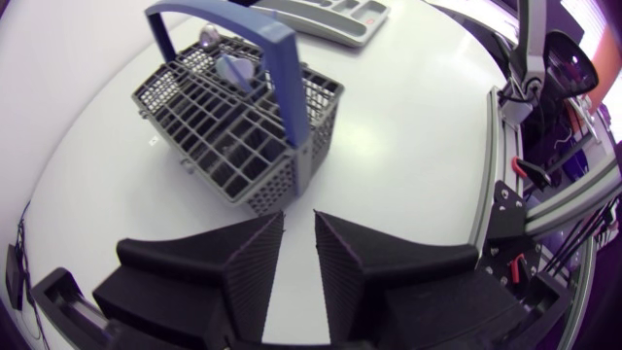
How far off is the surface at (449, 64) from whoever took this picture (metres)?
Approximately 0.419 metres.
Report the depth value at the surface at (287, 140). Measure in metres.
Approximately 0.186 metres.
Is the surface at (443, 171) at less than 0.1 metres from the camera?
No.
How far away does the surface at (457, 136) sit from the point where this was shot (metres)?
Approximately 0.316 metres.
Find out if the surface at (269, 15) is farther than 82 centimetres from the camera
No.
